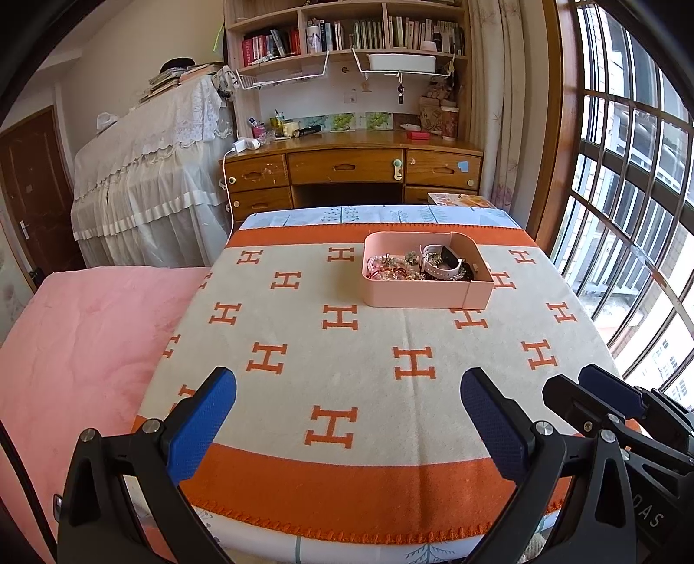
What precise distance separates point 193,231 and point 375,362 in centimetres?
128.8

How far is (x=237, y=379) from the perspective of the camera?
289 millimetres

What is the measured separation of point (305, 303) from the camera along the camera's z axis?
380 mm

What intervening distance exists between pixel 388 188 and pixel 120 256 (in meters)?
1.724

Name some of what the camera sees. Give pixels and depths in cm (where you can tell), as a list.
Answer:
- barred window (629, 195)
- wooden desk (347, 165): 103.3 cm
- white watch band (438, 271)
- pink jewelry box (417, 294): 34.0 cm
- lace-draped piano (151, 174)
- pink bed cover (77, 339)

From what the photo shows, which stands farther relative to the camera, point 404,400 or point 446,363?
point 446,363

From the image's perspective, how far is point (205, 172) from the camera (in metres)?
1.109

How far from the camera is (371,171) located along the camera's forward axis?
1.036 meters

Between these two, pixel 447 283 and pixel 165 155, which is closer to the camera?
pixel 447 283

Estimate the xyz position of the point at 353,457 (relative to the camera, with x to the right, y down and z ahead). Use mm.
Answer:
(7, 153, 216)

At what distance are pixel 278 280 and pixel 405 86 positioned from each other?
142.8 centimetres

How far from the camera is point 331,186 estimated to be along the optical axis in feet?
4.032

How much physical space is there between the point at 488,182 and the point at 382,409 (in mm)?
1099

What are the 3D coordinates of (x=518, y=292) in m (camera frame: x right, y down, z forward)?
(0.276, -0.004, 0.363)

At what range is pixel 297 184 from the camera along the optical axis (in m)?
1.125

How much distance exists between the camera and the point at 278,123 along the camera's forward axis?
4.214ft

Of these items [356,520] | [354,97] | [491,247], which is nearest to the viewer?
[356,520]

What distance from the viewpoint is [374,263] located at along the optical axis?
430 millimetres
